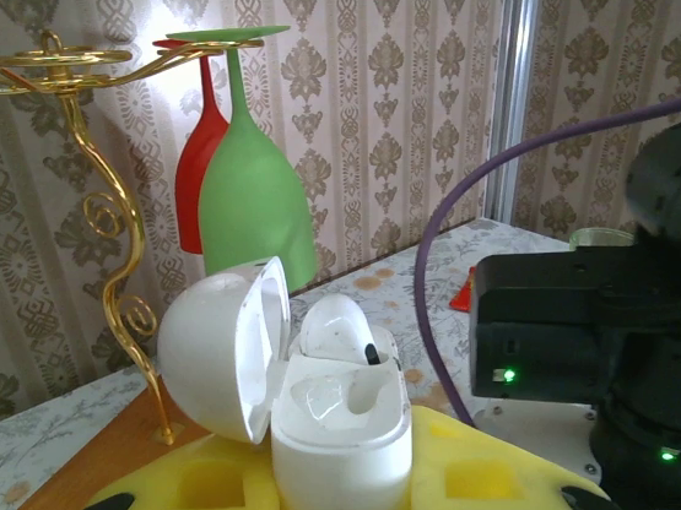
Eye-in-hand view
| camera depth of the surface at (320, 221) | 689 millimeters |
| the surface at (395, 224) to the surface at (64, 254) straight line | 490 millimeters |
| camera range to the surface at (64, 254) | 483 millimeters |
